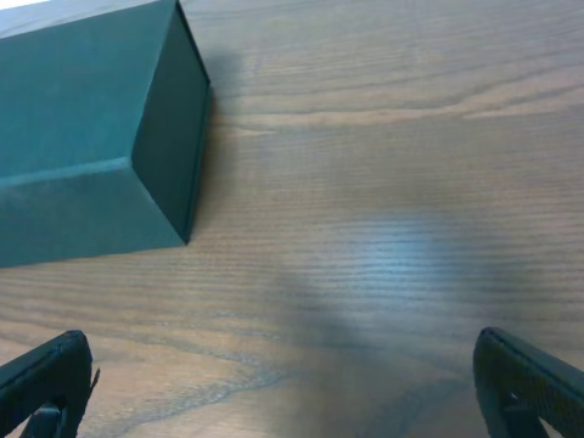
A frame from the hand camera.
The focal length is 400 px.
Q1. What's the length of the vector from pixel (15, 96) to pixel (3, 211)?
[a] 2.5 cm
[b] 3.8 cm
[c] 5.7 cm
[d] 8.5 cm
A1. [d] 8.5 cm

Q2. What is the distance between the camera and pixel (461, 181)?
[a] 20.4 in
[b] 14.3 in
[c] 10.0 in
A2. [c] 10.0 in

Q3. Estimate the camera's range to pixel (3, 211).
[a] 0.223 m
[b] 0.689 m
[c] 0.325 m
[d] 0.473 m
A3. [a] 0.223 m

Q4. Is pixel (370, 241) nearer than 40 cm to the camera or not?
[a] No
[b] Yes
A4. [b] Yes

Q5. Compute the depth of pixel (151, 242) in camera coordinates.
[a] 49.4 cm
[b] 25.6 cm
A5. [b] 25.6 cm

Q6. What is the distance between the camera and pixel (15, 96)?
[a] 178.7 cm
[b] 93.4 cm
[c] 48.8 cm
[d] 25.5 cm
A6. [d] 25.5 cm

